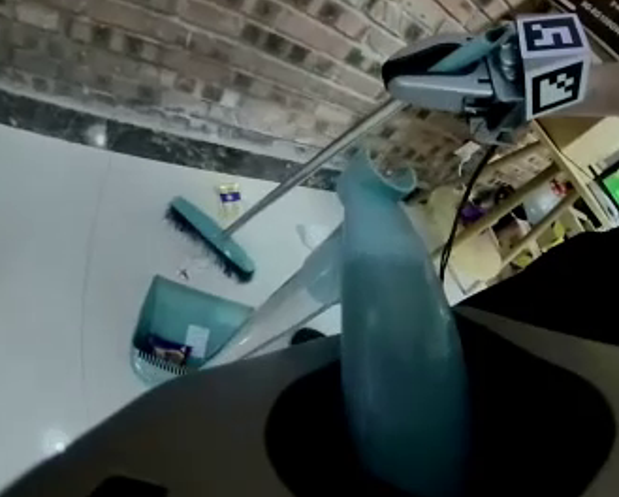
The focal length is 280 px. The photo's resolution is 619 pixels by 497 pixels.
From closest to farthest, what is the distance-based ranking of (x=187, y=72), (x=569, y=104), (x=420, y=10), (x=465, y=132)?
(x=569, y=104), (x=420, y=10), (x=187, y=72), (x=465, y=132)

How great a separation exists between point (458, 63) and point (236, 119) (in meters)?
0.637

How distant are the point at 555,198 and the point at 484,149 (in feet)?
2.334

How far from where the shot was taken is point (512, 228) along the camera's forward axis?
43.37 inches

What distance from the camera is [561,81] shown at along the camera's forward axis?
0.142 metres

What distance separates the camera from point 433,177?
3.601 feet

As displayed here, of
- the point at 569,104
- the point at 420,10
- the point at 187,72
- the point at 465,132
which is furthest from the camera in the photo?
the point at 465,132

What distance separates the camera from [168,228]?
2.520 ft

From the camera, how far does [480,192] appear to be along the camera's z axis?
130.6 cm

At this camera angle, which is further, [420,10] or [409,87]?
[420,10]

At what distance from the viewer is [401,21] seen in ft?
1.540

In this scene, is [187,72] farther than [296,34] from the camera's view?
Yes

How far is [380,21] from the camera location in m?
0.473

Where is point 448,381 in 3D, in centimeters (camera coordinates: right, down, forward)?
(3.8, 4.2, 7.8)

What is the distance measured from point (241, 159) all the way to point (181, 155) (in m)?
0.168

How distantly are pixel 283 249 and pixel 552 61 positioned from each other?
813mm

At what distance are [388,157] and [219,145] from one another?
0.545 meters

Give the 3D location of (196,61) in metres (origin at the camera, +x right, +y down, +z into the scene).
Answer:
(-0.272, -0.373, 0.556)

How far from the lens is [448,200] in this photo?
0.918 meters

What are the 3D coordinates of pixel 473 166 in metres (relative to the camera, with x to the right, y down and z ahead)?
(0.673, -0.331, 1.021)

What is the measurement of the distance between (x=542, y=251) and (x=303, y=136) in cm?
115.1

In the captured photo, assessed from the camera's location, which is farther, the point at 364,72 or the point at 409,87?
the point at 364,72

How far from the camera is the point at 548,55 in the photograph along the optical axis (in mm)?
134
